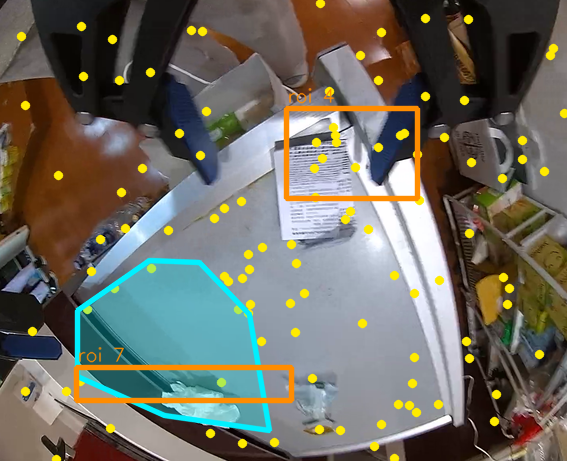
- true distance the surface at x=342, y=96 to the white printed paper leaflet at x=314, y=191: 60mm
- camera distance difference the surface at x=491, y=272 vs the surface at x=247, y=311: 373mm
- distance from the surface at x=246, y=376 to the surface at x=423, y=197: 261mm
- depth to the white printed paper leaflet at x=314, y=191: 150mm
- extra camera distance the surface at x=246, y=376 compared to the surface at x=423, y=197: 121mm
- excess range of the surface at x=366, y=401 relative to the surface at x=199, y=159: 160mm
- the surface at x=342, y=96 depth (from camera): 115mm
